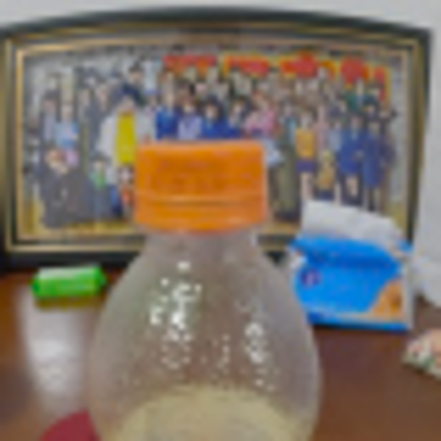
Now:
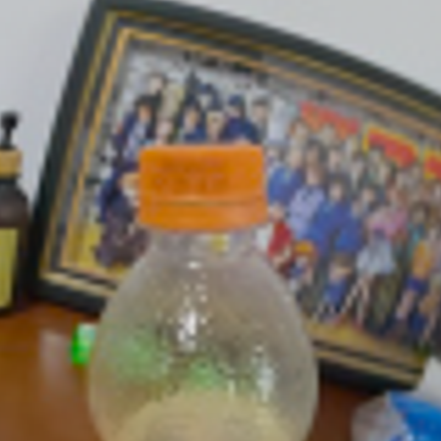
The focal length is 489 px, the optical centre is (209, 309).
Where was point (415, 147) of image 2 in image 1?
[268, 58]
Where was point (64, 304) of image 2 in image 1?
[28, 268]
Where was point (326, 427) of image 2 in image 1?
hidden
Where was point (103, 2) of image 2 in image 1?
out of view
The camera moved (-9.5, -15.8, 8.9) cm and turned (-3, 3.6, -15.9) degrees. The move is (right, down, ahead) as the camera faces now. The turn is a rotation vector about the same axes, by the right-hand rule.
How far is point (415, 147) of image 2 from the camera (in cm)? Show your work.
Match in image 1: (268, 58)
Lens distortion: too large to triangulate
Depth by eye ≈ 49.5 cm
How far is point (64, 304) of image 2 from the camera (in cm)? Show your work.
Match in image 1: (28, 268)
Lens distortion: too large to triangulate
Depth by eye ≈ 54.1 cm
